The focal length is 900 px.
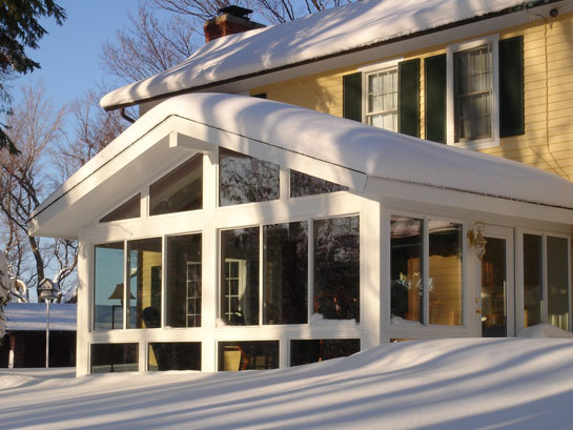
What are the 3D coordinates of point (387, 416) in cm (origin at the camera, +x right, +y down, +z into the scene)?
(62, 125, 560)

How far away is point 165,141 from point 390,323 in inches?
144

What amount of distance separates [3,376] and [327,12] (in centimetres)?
932

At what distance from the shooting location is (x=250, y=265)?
10.8 metres

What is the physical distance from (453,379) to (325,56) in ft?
28.3

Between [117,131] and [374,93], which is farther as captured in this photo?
[117,131]

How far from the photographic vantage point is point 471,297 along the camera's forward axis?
10.7 meters

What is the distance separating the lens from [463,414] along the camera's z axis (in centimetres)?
550

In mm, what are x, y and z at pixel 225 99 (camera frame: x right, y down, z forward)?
(-727, -1379, 10780)

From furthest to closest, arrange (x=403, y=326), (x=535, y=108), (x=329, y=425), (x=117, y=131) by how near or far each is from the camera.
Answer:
(x=117, y=131)
(x=535, y=108)
(x=403, y=326)
(x=329, y=425)

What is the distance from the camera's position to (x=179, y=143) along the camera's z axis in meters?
11.1

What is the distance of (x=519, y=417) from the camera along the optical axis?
5335 mm

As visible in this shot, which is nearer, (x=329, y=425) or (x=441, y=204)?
(x=329, y=425)

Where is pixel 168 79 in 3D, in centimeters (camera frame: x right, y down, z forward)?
(-220, -253, 1685)

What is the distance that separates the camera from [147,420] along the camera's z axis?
20.8 ft

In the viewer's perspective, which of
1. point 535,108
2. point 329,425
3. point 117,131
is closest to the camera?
point 329,425

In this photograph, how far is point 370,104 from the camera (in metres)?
14.6

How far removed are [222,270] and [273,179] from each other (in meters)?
1.35

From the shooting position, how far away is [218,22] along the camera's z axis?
2037 cm

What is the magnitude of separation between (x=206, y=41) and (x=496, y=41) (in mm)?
9058

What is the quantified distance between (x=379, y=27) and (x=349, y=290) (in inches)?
207

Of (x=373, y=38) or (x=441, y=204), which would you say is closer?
(x=441, y=204)

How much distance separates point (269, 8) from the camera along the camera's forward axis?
28917 millimetres
